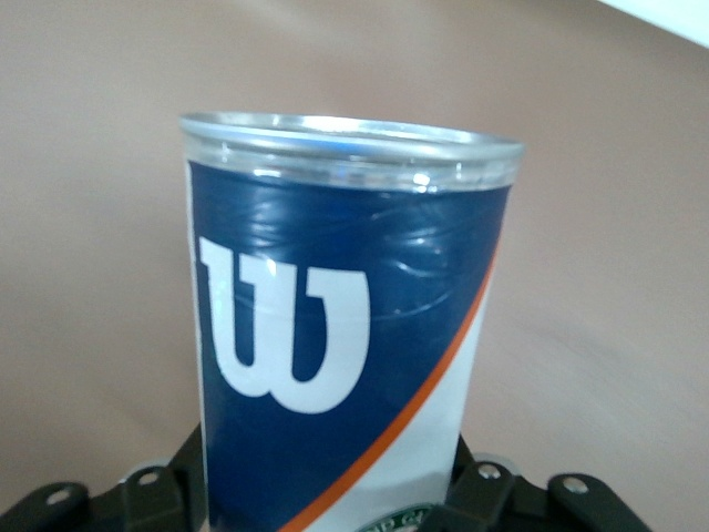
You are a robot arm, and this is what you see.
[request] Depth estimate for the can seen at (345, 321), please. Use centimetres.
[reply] 9.5 cm
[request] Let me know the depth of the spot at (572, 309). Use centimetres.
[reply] 29.2 cm
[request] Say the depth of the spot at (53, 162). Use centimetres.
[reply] 34.3 cm
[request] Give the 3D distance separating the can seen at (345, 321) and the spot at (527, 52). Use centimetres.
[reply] 29.8 cm
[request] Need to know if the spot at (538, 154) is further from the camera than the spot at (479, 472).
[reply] yes
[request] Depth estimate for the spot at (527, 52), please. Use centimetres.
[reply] 30.7 cm
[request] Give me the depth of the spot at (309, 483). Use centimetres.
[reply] 10.1 cm
